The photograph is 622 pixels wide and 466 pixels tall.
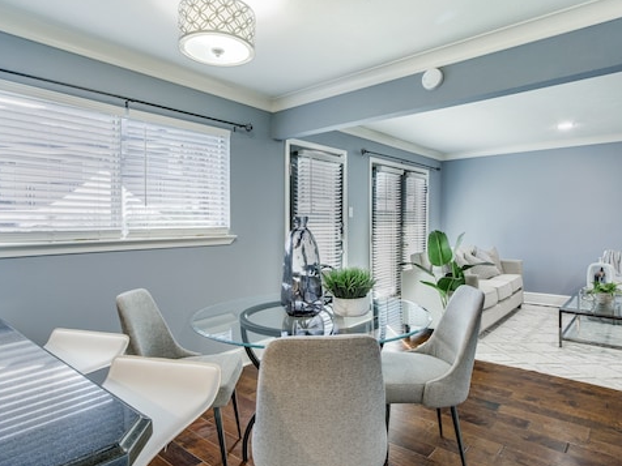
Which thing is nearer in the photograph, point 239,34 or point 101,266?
point 239,34

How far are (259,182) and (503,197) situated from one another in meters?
4.39

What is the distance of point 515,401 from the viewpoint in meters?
2.69

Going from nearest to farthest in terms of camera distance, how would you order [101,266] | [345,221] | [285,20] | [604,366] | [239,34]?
[239,34], [285,20], [101,266], [604,366], [345,221]

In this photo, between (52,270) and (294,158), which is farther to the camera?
(294,158)

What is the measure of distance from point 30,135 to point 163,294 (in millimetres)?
1322

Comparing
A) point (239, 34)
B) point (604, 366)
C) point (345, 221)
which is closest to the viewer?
point (239, 34)

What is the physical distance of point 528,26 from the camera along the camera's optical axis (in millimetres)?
2122

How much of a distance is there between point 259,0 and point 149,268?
190 cm

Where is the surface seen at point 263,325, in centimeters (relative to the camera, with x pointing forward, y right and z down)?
(191, -23, 45)

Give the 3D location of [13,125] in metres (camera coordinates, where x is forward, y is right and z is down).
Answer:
(2.19, -1.67, -0.61)

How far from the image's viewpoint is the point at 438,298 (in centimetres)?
432

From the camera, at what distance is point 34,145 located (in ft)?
7.43

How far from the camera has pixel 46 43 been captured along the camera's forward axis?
2.27 meters

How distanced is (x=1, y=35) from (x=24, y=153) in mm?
643

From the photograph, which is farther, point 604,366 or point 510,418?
point 604,366

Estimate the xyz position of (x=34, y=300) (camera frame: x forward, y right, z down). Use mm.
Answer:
(2274, -1589, 387)

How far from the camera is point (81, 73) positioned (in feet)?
7.96

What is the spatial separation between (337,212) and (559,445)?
295 cm

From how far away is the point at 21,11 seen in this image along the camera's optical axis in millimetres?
2084

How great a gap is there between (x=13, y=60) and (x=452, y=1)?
7.94ft

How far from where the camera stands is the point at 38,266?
7.51 feet

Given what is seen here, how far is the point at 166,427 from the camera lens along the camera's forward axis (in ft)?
3.37
